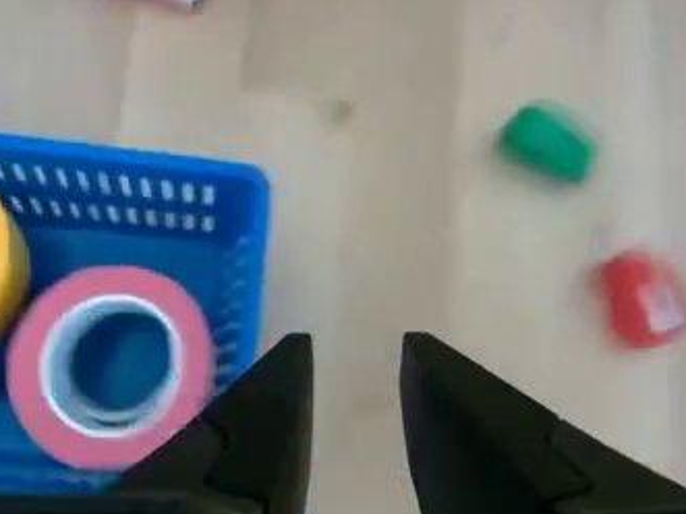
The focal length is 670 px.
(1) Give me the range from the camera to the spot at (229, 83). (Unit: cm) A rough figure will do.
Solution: 28 cm
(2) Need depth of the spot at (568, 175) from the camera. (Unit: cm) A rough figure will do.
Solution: 29 cm
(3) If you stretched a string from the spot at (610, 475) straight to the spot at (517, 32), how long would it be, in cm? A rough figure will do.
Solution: 28 cm
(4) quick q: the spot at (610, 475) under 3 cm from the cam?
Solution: no
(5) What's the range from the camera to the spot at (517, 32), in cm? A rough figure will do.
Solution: 31 cm
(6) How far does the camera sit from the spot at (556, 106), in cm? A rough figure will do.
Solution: 31 cm
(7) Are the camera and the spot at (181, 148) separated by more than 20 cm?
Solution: yes
